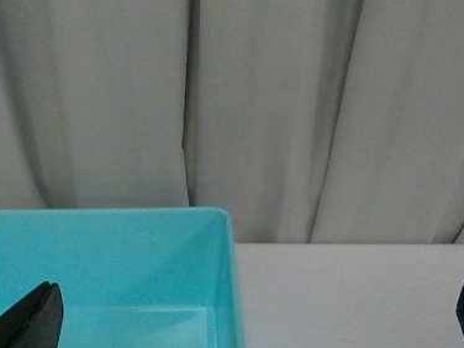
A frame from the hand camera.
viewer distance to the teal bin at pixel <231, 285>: 32.6 cm.
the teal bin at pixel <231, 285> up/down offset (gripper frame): 15.3 cm down.
